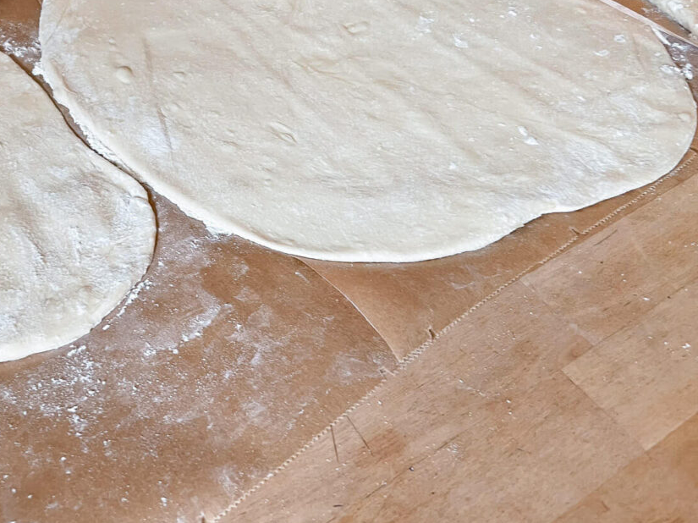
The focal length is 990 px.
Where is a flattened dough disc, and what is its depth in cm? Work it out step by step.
Position in the image: (354, 75)
Edges: (45, 19), (689, 131)
Size in the image = √((689 − 45)² + (131 − 19)²) = 654 px
Actual size ≈ 42.2 cm
Distance from the camera = focal length × actual size ÷ size in the image = 990 × 42.2 ÷ 654 = 63.9 cm
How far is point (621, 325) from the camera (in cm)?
53.8
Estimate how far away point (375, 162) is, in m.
0.59
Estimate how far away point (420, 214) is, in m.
0.57
